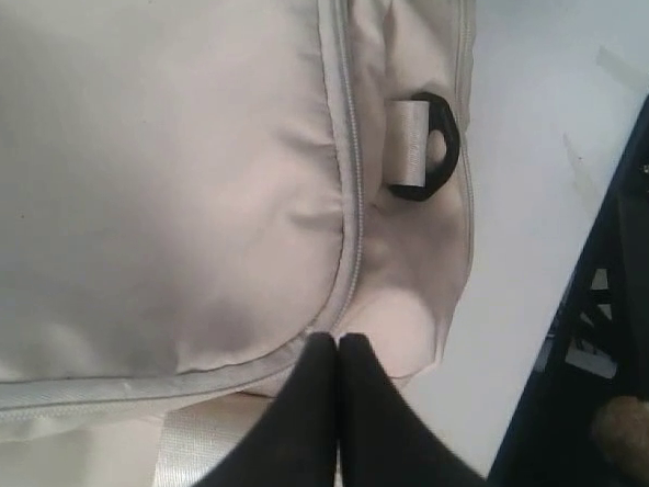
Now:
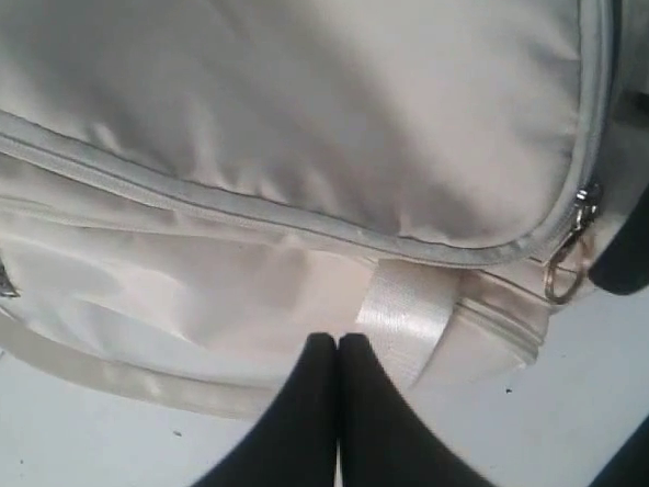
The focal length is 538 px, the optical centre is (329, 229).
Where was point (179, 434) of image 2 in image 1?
out of view
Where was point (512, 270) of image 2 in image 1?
hidden
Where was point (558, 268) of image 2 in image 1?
hidden
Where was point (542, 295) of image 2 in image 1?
hidden
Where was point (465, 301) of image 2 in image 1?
hidden
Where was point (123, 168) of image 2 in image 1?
out of view
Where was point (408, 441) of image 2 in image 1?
on the gripper
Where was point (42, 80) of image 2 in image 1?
out of view
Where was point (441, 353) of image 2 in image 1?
hidden
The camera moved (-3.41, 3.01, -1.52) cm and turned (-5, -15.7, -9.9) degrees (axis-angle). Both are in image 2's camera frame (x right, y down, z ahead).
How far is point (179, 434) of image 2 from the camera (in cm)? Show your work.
Match in image 1: out of view, so can't triangulate
Depth: about 33.9 cm
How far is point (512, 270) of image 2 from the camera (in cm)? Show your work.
Match in image 1: hidden, so can't triangulate
Depth: about 24.3 cm
